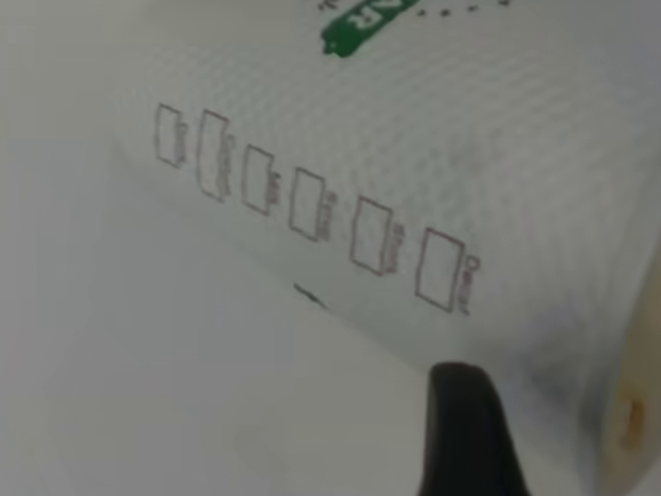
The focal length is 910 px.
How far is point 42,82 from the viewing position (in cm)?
28.3

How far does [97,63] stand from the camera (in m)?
0.274

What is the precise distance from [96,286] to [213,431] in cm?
5.8

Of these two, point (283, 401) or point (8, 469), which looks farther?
point (8, 469)

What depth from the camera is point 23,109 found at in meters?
0.287

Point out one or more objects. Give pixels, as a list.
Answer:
- cup (413, 136)

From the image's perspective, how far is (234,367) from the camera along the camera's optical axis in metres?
0.258

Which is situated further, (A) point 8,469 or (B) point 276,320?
(A) point 8,469

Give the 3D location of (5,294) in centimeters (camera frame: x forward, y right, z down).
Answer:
(29.2, -10.4, 1.5)

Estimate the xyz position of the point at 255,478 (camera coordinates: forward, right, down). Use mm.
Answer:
(257, -21, 64)

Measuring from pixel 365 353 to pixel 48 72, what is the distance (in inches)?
5.28

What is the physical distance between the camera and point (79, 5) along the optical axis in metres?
0.275

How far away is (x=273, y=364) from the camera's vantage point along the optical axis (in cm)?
25.2

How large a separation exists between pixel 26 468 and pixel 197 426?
68mm

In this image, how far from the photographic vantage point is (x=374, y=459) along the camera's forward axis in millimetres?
241

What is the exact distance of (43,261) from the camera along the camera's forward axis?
0.285 meters

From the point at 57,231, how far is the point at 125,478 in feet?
0.257
